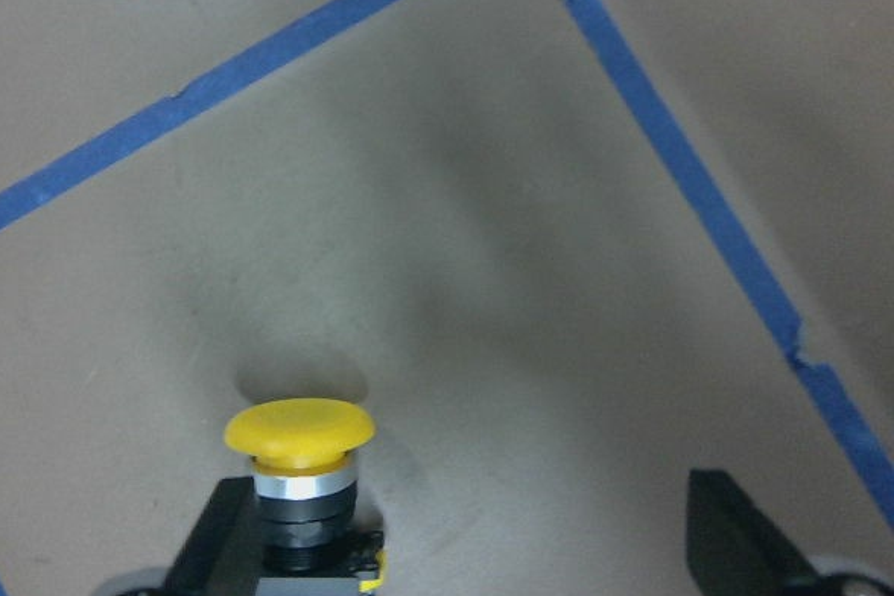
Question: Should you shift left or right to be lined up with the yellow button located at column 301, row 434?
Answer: left

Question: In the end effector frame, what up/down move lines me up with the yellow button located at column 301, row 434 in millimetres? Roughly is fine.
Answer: 9 up

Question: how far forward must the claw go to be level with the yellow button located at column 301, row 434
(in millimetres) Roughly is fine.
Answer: 11

